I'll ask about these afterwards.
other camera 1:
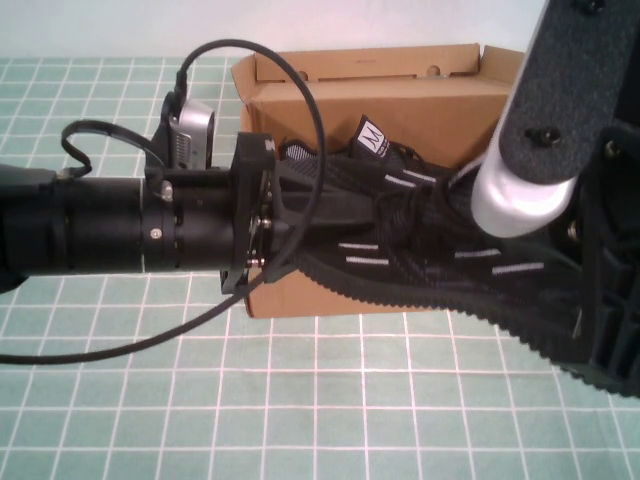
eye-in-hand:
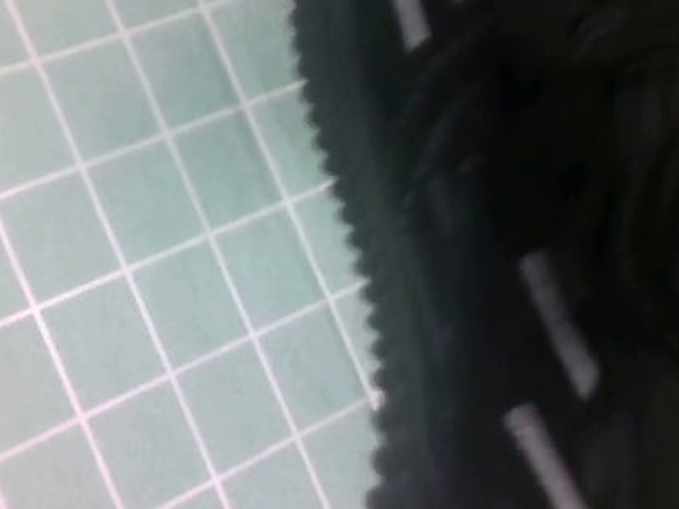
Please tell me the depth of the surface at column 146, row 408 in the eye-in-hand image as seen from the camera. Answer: I'd say 42 centimetres.
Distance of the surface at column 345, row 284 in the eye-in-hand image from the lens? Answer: I'd say 46 centimetres.
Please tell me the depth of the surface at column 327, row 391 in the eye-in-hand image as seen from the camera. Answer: Its depth is about 45 centimetres.
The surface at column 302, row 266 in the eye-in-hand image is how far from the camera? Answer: Approximately 45 centimetres.
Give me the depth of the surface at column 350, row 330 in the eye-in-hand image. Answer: That's 46 centimetres.
